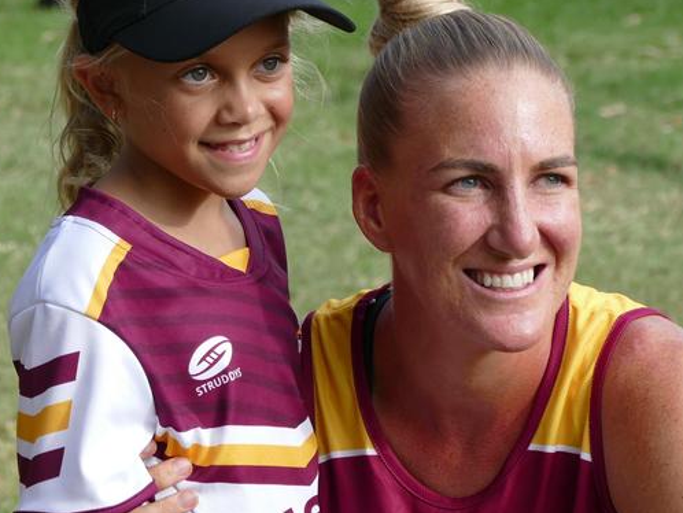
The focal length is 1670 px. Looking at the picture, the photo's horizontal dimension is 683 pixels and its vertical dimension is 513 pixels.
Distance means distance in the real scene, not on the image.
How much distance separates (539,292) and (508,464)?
12.7 inches

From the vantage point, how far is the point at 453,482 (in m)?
2.89

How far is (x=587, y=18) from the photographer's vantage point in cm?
1035

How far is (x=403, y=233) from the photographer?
9.21ft

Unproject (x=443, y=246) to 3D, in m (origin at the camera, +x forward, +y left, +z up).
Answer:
(2.71, -0.17, 0.02)

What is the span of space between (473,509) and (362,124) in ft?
2.28

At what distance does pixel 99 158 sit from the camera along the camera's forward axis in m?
3.20

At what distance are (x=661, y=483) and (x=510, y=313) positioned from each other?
0.36 meters

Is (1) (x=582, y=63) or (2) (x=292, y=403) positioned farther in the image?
(1) (x=582, y=63)

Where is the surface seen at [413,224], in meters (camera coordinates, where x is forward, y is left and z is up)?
(2.77, -0.12, 0.05)

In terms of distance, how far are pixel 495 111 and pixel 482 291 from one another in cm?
29

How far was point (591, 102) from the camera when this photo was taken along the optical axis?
8.45 meters

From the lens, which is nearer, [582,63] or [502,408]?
[502,408]

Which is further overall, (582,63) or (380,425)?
(582,63)

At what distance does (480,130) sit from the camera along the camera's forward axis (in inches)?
106

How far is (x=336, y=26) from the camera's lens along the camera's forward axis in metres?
3.07

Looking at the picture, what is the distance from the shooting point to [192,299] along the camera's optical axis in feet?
9.32

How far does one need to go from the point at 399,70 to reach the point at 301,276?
3254 millimetres

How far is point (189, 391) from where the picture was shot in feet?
9.17

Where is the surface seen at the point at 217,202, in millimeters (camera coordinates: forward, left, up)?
(3054, 226, 99)

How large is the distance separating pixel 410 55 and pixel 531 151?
0.95ft
